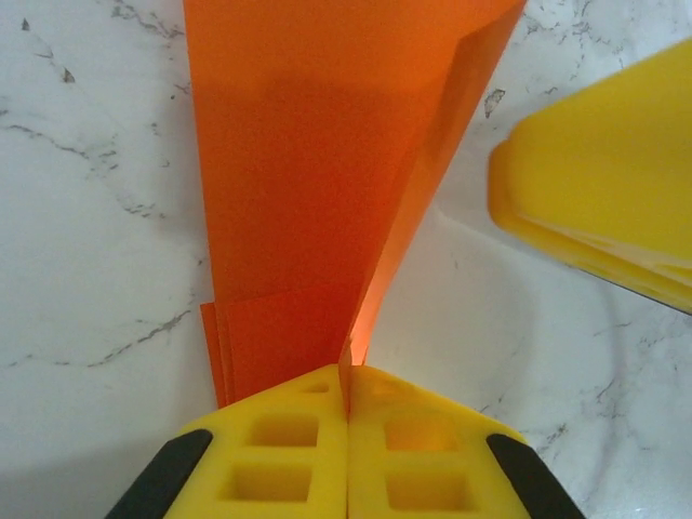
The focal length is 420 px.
real distance the spot at pixel (462, 137) to the spot at pixel (125, 314) ... 101mm
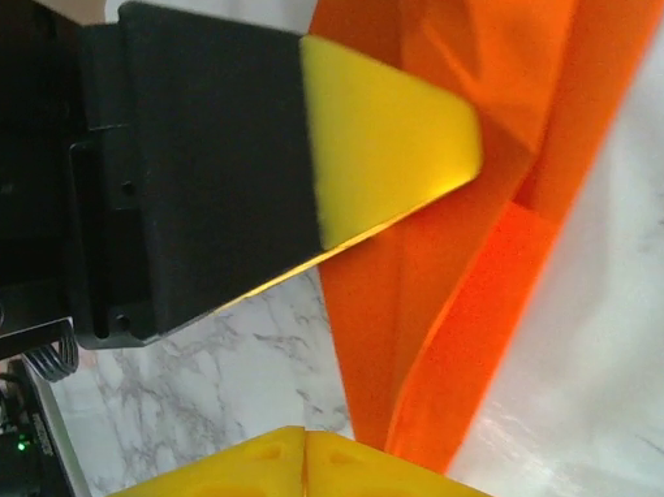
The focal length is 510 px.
real distance the spot at pixel (248, 148) to the spot at pixel (423, 273) ... 53mm
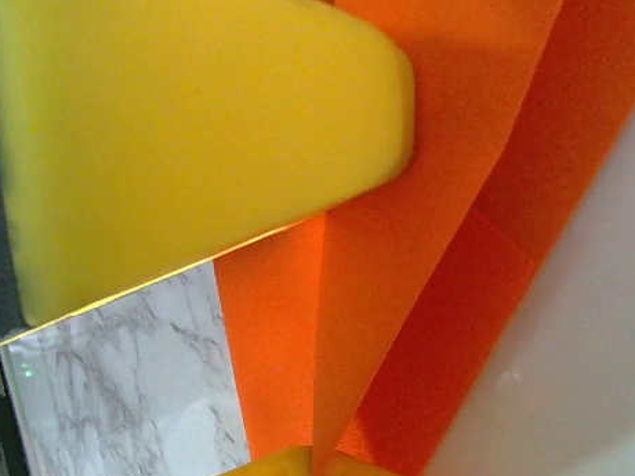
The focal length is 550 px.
real distance the spot at pixel (398, 264) to the spot at pixel (300, 472) ... 35mm
